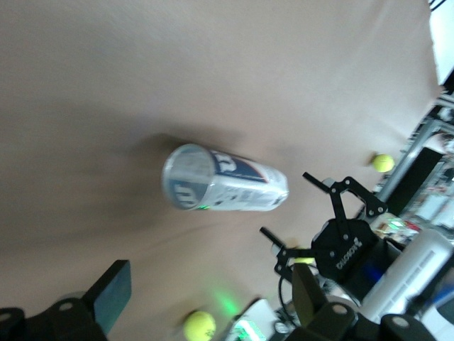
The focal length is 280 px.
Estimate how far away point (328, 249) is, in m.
0.379
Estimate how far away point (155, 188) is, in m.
0.337
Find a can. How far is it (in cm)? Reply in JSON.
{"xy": [225, 180], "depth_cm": 29.3}
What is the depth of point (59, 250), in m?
0.288
